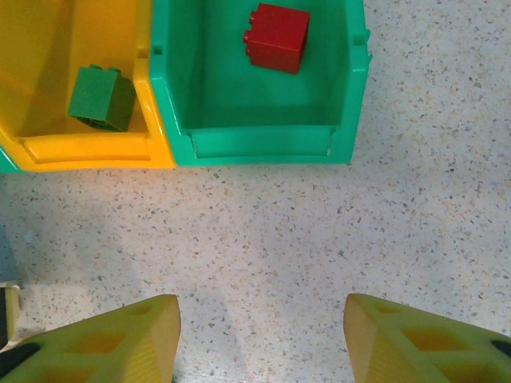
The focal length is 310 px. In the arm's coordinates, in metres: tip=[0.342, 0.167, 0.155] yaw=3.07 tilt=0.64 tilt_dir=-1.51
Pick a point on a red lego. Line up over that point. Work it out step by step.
Red lego: at (275, 40)
Going straight down, the gripper lands at: (279, 273)
Offset right in the picture ~ 0.003 m
Offset up in the picture ~ 0.163 m
Picture right, in the arm's axes = (cos(yaw), sin(yaw)) = (cos(3.07), sin(3.07)) = (-0.997, 0.072)
Picture up, in the arm's axes = (-sin(yaw), cos(yaw)) = (-0.072, -0.997)
Move = offset right * picture right + offset up * picture up = 0.003 * (-0.997, 0.072) + 0.163 * (-0.072, -0.997) = (-0.015, -0.162) m
New position = tip + move = (0.342, 0.167) + (-0.015, -0.162) = (0.327, 0.005) m
Length of the move = sqrt((-0.015)**2 + (-0.162)**2) = 0.163 m
Lined up before moving (within 0.02 m)? 0.163 >= 0.02, so no
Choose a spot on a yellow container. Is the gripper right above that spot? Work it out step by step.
Yellow container: at (52, 37)
Going straight down, the gripper lands at: (279, 273)
Offset right in the picture ~ -0.179 m
Offset up in the picture ~ 0.190 m
Picture right, in the arm's axes = (cos(yaw), sin(yaw)) = (cos(3.07), sin(3.07)) = (-0.997, 0.072)
Picture up, in the arm's axes = (-sin(yaw), cos(yaw)) = (-0.072, -0.997)
Move = offset right * picture right + offset up * picture up = -0.179 * (-0.997, 0.072) + 0.190 * (-0.072, -0.997) = (0.165, -0.202) m
New position = tip + move = (0.342, 0.167) + (0.165, -0.202) = (0.507, -0.035) m
Length of the move = sqrt(0.165**2 + (-0.202)**2) = 0.261 m
Lined up (within 0.02 m)? 0.261 >= 0.02, so no
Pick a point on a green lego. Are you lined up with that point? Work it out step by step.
Green lego: at (104, 96)
Going straight down, the gripper lands at: (279, 273)
Offset right in the picture ~ -0.124 m
Offset up in the picture ~ 0.129 m
Picture right, in the arm's axes = (cos(yaw), sin(yaw)) = (cos(3.07), sin(3.07)) = (-0.997, 0.072)
Picture up, in the arm's axes = (-sin(yaw), cos(yaw)) = (-0.072, -0.997)
Move = offset right * picture right + offset up * picture up = -0.124 * (-0.997, 0.072) + 0.129 * (-0.072, -0.997) = (0.114, -0.138) m
New position = tip + move = (0.342, 0.167) + (0.114, -0.138) = (0.456, 0.029) m
Length of the move = sqrt(0.114**2 + (-0.138)**2) = 0.179 m
Lined up (within 0.02 m)? 0.179 >= 0.02, so no
